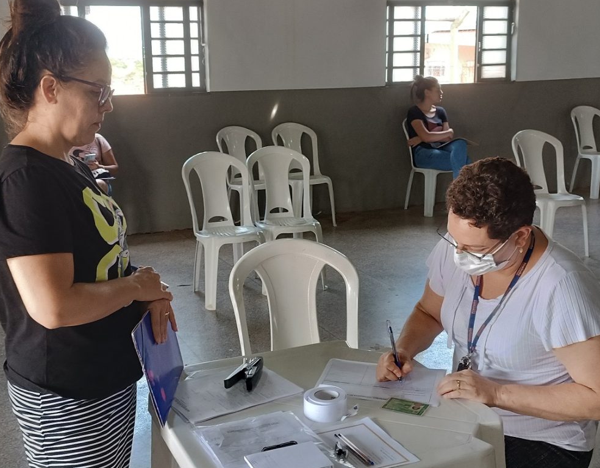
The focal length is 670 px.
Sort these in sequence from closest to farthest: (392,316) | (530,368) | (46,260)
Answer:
(46,260)
(530,368)
(392,316)

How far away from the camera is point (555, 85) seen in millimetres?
7540

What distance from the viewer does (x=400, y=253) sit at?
209 inches

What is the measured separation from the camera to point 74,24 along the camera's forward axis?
137cm

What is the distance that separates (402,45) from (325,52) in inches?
36.3

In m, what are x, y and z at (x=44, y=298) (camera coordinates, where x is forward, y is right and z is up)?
(1.30, -0.49, -0.13)

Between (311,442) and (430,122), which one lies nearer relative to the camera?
(311,442)

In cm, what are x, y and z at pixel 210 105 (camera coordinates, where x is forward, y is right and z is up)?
(615, -82, 118)

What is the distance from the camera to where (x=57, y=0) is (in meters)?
1.45

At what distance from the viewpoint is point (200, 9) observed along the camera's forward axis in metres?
6.01

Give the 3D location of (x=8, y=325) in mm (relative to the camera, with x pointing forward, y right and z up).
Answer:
(1420, -616, -194)

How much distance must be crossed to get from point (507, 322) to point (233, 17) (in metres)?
4.98

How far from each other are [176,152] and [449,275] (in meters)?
4.55

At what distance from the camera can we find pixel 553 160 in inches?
307

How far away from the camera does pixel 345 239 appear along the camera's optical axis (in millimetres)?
5737

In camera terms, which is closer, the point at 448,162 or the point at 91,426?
the point at 91,426

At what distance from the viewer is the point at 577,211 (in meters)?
6.73

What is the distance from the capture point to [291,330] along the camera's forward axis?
2420 millimetres

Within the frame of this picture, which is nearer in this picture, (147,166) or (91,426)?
(91,426)

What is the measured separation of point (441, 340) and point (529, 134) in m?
2.62

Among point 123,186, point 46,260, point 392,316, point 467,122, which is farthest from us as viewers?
point 467,122

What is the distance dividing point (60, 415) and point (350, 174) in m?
5.62

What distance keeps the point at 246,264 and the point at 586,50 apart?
664 centimetres
